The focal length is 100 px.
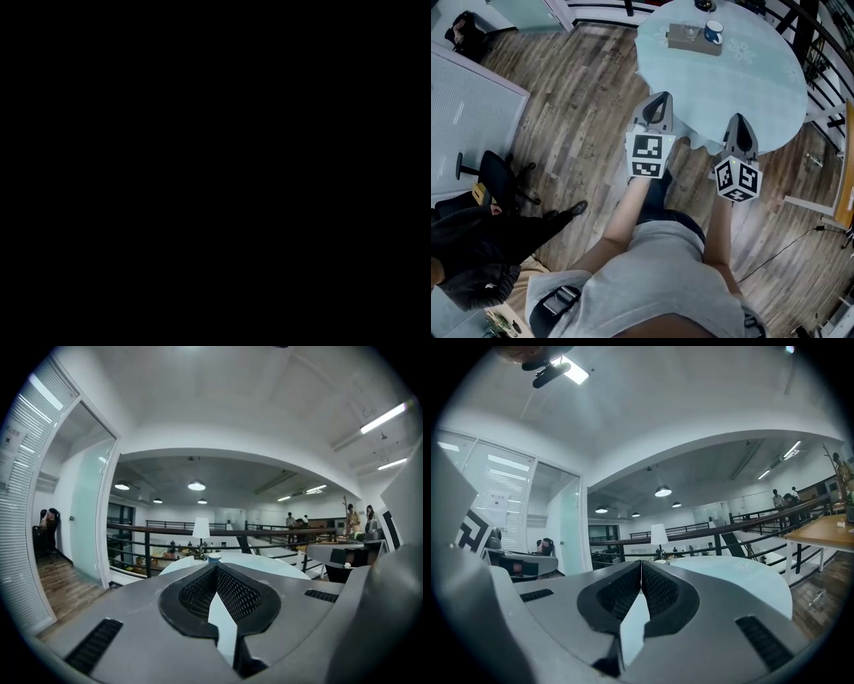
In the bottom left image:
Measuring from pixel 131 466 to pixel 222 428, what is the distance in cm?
398.3

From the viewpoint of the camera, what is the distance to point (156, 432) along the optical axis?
125.9 centimetres

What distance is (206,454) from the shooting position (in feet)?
4.619

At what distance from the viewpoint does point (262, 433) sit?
140.9 centimetres

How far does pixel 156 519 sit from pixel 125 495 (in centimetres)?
246.8

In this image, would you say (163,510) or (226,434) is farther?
(163,510)

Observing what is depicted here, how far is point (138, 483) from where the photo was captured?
380.2 centimetres

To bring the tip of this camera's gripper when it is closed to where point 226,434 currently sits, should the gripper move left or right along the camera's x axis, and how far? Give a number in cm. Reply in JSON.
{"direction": "right", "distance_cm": 18.3}

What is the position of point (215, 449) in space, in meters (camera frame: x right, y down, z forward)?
(0.011, -0.948, 1.308)

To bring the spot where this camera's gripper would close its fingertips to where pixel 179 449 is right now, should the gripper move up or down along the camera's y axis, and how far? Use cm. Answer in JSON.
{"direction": "up", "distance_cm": 101.7}

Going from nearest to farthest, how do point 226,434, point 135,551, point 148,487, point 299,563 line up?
point 299,563 → point 226,434 → point 148,487 → point 135,551

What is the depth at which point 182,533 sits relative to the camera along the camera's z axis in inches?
47.80

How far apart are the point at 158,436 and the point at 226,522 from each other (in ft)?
18.270

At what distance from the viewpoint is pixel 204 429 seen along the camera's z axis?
4.329 ft

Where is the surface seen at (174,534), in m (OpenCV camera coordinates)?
(-0.502, 0.239, 1.215)

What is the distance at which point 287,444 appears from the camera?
4.734 feet

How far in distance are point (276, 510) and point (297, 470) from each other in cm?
517.6

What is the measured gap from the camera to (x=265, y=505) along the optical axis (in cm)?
601.8

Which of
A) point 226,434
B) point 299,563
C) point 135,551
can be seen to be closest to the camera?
point 299,563

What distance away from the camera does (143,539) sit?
5382 mm

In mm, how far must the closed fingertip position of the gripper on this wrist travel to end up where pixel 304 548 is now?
1695

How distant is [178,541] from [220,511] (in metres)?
3.220

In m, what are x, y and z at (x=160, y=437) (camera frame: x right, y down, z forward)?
(-0.864, -1.245, 1.252)

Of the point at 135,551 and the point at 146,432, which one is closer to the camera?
the point at 146,432

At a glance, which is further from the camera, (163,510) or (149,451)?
(163,510)

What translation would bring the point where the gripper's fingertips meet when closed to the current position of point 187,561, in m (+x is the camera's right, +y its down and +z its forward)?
(-0.239, 0.337, 0.671)

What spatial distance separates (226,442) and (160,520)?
235.15 inches
